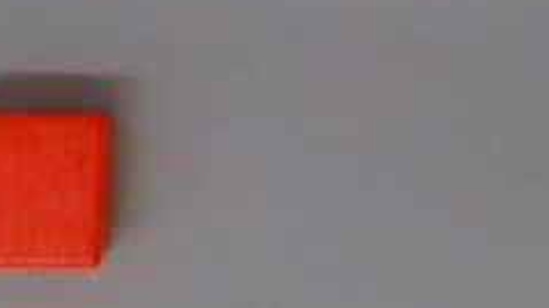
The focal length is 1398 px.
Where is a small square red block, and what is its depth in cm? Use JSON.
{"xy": [26, 189], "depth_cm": 40.5}
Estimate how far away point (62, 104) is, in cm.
42.7
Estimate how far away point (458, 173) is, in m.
0.431
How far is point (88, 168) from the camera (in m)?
0.407
